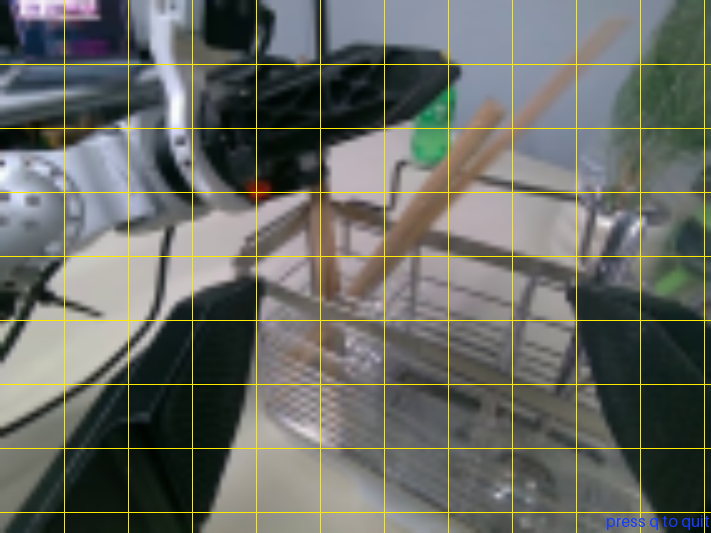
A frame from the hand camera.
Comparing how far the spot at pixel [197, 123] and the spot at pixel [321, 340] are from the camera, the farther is the spot at pixel [321, 340].
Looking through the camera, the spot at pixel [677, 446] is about 66 mm away.
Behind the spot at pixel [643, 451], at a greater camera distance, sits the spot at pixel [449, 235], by 154 mm.
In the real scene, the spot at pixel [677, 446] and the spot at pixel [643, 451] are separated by 8 mm, point to point.
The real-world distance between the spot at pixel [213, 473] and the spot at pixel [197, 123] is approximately 156 mm.
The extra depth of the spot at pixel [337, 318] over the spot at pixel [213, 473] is 118 mm.
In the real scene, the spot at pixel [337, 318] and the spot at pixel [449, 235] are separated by 78 mm, point to point.
